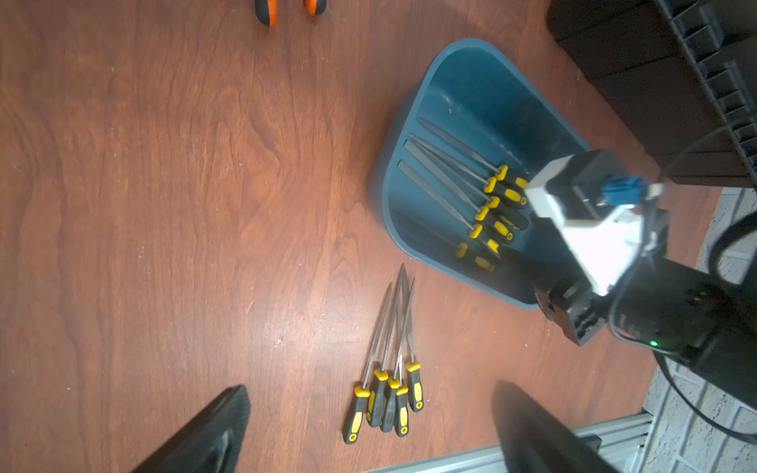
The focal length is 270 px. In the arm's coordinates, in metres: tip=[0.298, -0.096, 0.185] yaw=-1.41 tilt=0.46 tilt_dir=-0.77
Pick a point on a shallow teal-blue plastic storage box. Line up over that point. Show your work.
Shallow teal-blue plastic storage box: pixel (474, 94)
Where the gripper would land: (305, 261)
Gap right in the picture ≈ 0.161 m
Gap up in the picture ≈ 0.146 m
Picture right, in the arm's axes = (cos(yaw), sin(yaw)) = (cos(-1.41), sin(-1.41)) = (0.160, -0.987)
Picture up, in the arm's axes = (-sin(yaw), cos(yaw)) = (0.987, 0.160)
Move = gap right × picture right + gap up × picture up = 0.161 × (0.160, -0.987) + 0.146 × (0.987, 0.160) = (0.170, -0.136) m
Goal = tip + move = (0.298, -0.096) + (0.170, -0.136) = (0.468, -0.232) m
Distance to move = √(0.170² + (-0.136)²) = 0.218 m
Lined up already (within 0.02 m)? 0.218 ≥ 0.02, so no
